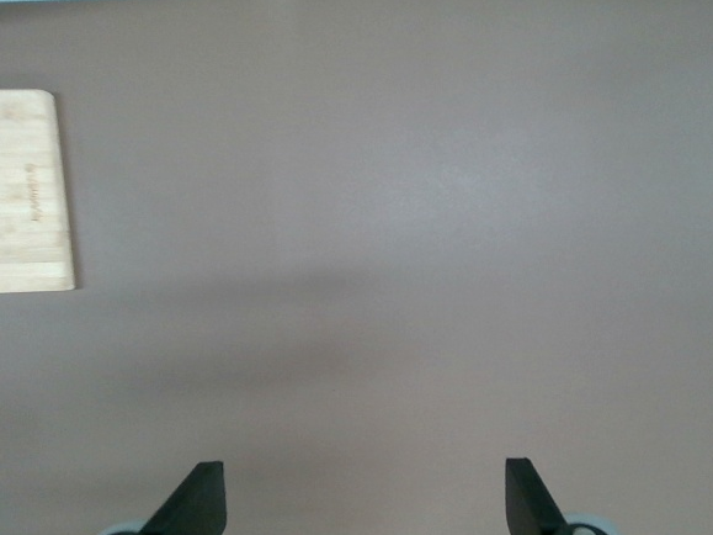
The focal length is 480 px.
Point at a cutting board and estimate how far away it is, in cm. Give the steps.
Location: (37, 263)
Opposite edges: (37, 90), (37, 290)
Apparent span = 290 - 90 = 200 px
Physical span ≈ 23.8 cm
Depth = focal length * physical span / apparent span = 480 * 23.8 / 200 = 57.1 cm
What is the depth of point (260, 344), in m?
0.623
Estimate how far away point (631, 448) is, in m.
0.663
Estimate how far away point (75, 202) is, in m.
0.589
